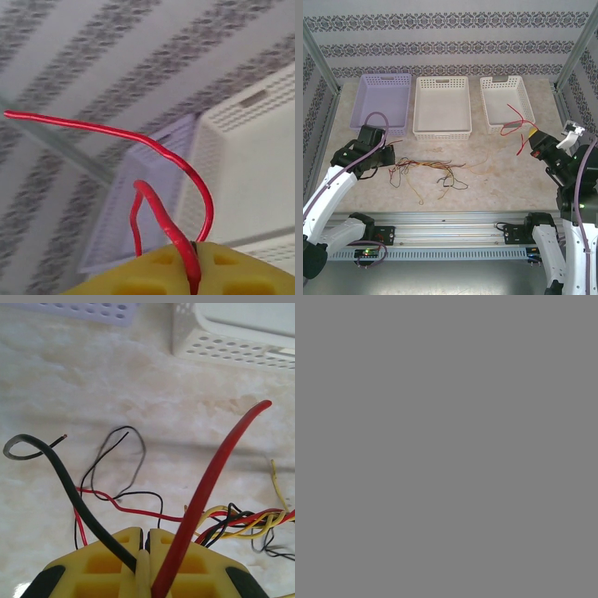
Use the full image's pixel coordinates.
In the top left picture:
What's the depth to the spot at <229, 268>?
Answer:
76 millimetres
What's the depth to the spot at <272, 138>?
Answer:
668 millimetres
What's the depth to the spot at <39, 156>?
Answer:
1042 millimetres
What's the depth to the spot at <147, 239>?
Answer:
814 millimetres
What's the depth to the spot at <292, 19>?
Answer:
606 millimetres
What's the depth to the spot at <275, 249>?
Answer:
456 millimetres
